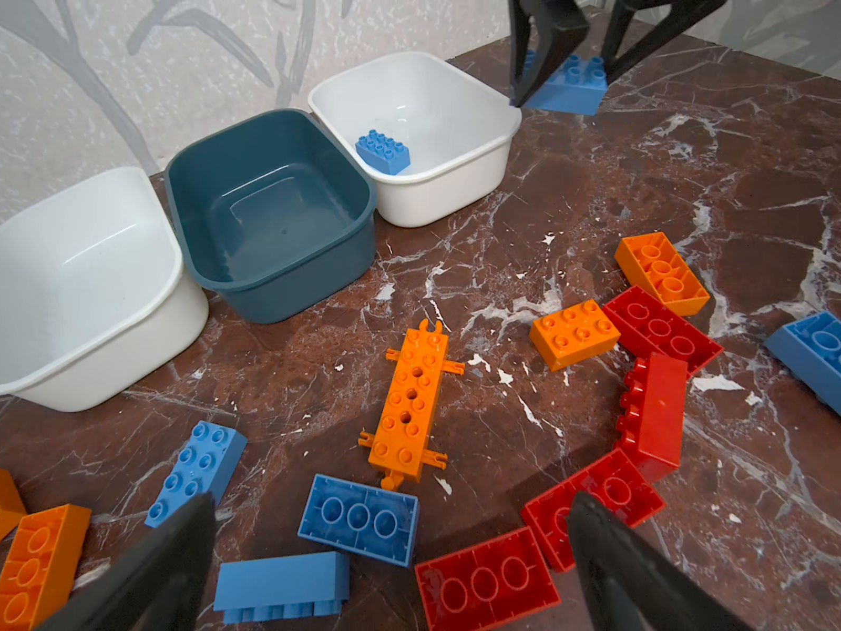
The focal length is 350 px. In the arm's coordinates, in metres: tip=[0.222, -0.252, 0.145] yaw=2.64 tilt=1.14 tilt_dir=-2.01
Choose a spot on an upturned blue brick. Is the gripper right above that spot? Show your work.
Upturned blue brick: at (359, 516)
Going straight down, the gripper lands at: (416, 566)
Gap right in the image: about -0.032 m
Gap up in the image: about 0.025 m
Image right, in the arm's axes = (cos(yaw), sin(yaw)) = (cos(2.64), sin(2.64)) = (-0.877, 0.481)
Image up, in the arm's axes = (-sin(yaw), cos(yaw)) = (-0.481, -0.877)
Move = gap right * image right + gap up * image up = -0.032 * (-0.877, 0.481) + 0.025 * (-0.481, -0.877) = (0.016, -0.037) m
New position = tip + move = (0.222, -0.252) + (0.016, -0.037) = (0.238, -0.289) m
Distance to move = sqrt(0.016^2 + (-0.037)^2) = 0.040 m
Lined up (within 0.02 m)? 0.040 >= 0.02, so no
